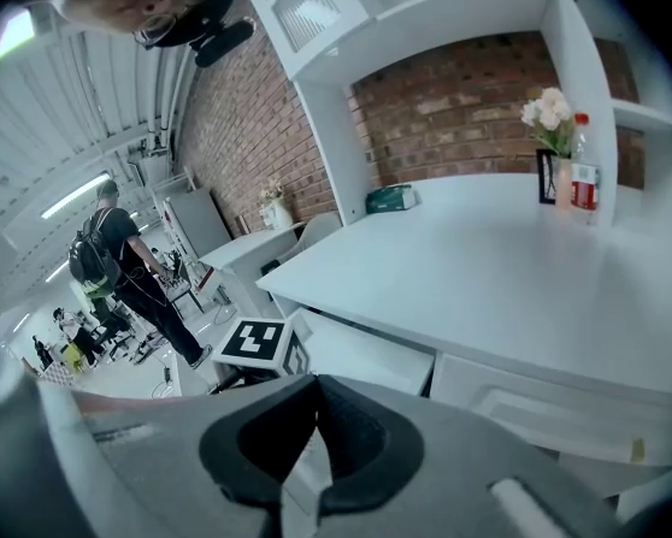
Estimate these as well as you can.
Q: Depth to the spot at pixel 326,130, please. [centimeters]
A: Around 52.7 centimeters.
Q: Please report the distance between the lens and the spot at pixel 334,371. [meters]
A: Looks like 0.366 meters.
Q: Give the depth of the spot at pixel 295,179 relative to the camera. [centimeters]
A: I'd say 109.1 centimeters.
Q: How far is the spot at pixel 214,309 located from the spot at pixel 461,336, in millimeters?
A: The distance is about 2825 millimeters.
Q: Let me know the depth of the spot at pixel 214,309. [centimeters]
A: Close to 222.3 centimeters.
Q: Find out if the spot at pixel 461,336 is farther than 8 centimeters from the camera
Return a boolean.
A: true
